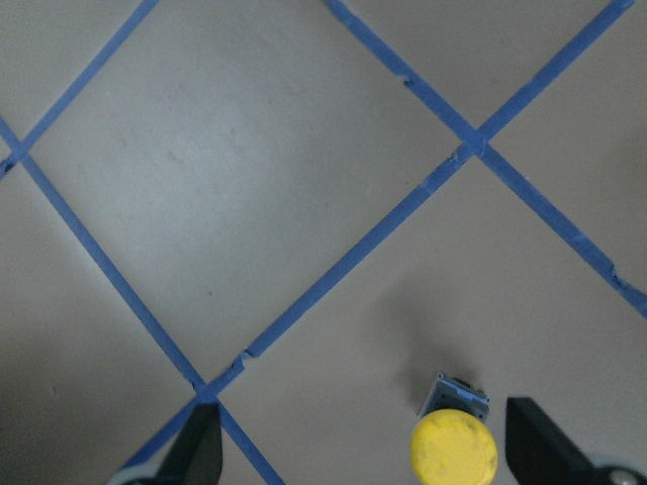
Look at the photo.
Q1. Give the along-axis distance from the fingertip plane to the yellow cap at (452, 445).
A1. 55 mm.

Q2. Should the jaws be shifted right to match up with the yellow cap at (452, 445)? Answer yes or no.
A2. Yes.

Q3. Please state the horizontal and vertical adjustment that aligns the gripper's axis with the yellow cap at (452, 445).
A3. Right by 47 mm, down by 43 mm.

